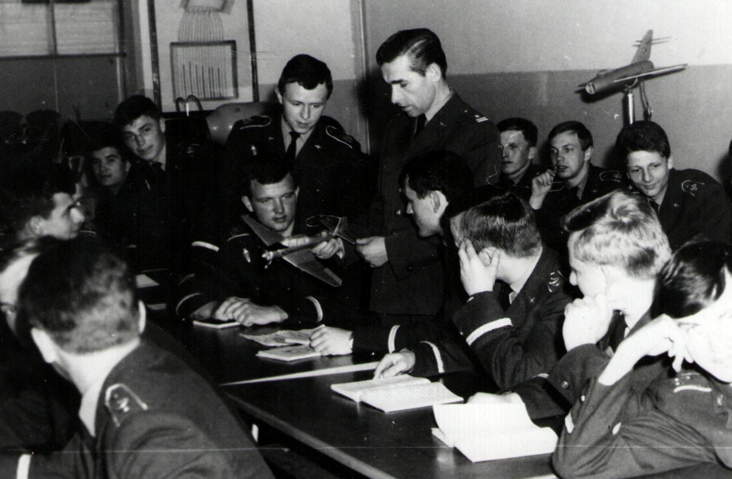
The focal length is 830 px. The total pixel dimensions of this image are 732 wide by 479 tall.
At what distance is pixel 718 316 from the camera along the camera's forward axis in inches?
65.0

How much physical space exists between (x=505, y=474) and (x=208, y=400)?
0.63 m

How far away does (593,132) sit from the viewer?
4.37 m

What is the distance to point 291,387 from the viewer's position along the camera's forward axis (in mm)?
2280

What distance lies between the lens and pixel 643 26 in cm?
373

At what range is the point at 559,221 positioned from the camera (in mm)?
4199

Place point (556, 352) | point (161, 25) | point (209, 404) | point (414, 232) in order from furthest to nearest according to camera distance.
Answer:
point (161, 25) → point (414, 232) → point (556, 352) → point (209, 404)

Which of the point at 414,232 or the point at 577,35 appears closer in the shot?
the point at 414,232

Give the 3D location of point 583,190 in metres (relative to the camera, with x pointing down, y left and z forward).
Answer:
(-0.26, -1.15, 4.37)

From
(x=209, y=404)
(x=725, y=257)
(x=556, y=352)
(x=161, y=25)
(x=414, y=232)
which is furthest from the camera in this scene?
(x=161, y=25)

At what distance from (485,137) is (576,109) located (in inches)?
67.3

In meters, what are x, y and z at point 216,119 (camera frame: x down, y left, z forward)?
(-0.58, 0.73, 4.03)

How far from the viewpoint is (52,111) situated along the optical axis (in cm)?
371

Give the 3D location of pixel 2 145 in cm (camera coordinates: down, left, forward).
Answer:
(-26, 100, 231)

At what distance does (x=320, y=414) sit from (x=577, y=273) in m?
0.72

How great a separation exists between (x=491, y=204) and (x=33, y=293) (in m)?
1.35

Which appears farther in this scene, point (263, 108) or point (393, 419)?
point (263, 108)

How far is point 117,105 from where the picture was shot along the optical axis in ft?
14.0

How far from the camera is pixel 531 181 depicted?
4641 mm

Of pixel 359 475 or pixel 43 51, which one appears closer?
pixel 359 475

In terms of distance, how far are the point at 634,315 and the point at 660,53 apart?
2211 mm

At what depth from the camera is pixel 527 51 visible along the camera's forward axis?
14.5ft

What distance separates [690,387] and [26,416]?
4.33 ft
